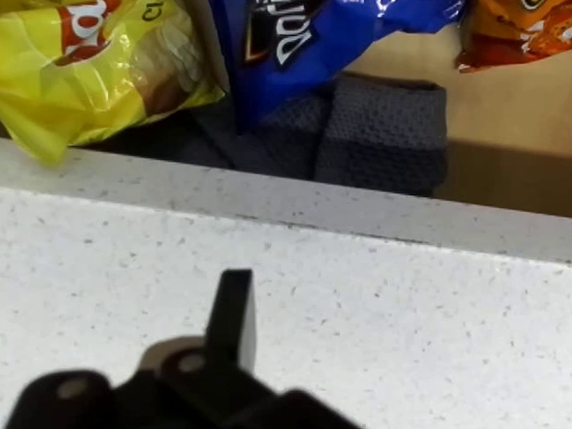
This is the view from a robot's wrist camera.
[INFO] the spot at (360, 178) depth from viewpoint: 36 centimeters.
[INFO] distance from camera to the dark grey cloth @ (390, 130): 35 centimeters.
[INFO] the spot at (427, 367) depth (from camera): 27 centimeters.
[INFO] the spot at (449, 313) depth from viewpoint: 26 centimeters.
